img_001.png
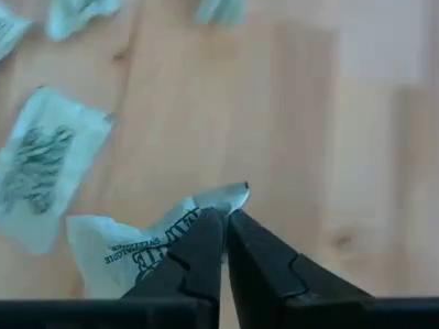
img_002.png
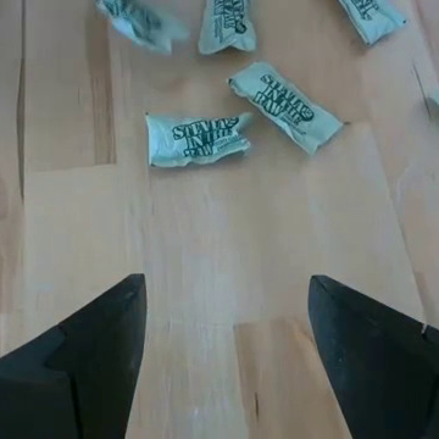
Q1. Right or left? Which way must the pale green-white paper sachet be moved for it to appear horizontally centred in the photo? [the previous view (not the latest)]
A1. right

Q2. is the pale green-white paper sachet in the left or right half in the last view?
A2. right

